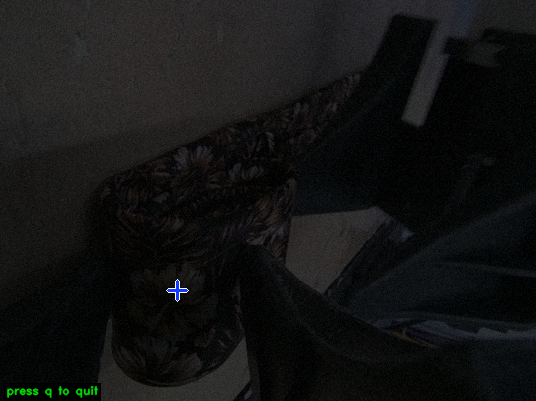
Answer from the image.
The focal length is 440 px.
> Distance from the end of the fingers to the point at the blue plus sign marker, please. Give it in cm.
1.6cm
